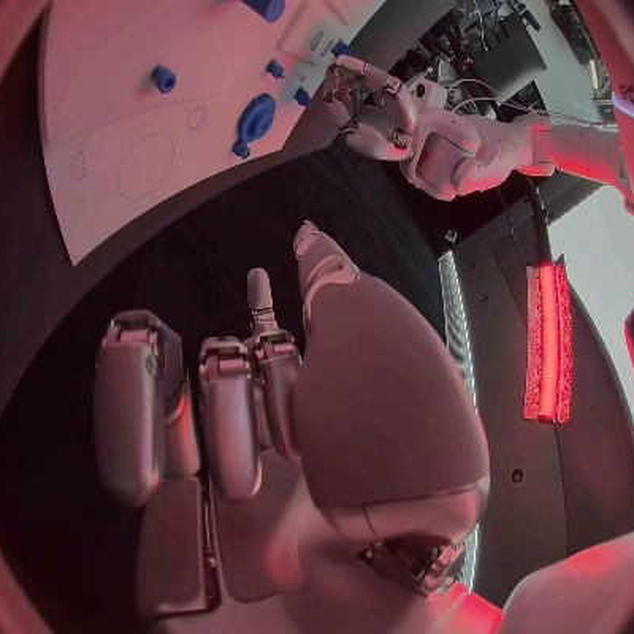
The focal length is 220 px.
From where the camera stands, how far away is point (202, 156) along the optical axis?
8.22 inches

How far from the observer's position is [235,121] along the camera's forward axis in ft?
0.691

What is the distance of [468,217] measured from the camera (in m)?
2.235

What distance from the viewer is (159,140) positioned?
0.445 ft

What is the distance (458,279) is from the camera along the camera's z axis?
2.095 meters

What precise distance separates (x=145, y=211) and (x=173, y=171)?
0.048m

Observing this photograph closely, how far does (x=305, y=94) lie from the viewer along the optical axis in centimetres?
26.1

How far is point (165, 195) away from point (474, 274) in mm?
2542

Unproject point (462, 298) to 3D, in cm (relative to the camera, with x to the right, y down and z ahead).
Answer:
(149.0, -15.0, 189.0)

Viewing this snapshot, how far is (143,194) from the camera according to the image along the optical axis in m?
0.163

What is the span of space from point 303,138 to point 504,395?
1.585 m

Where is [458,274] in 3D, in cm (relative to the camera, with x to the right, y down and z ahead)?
(164.4, -39.1, 213.3)

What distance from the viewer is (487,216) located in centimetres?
209.3

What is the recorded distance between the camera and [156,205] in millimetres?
207

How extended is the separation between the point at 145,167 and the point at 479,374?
6.019 feet

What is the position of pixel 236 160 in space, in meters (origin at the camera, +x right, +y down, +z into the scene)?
(-0.125, -0.196, 0.286)

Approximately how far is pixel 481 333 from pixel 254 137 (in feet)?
6.292
